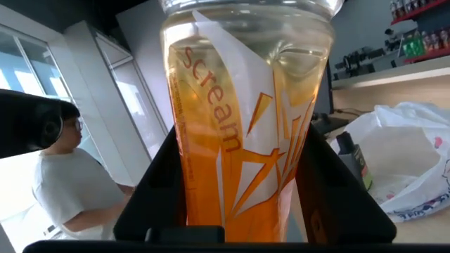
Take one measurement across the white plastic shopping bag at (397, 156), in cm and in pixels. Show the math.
Real span ≈ 21.0 cm
Opposite edges: (397, 105), (397, 221)
Span in the image = 221 − 105 = 116 px
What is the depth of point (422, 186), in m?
0.372
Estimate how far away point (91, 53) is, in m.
2.308
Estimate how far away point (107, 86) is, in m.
2.350
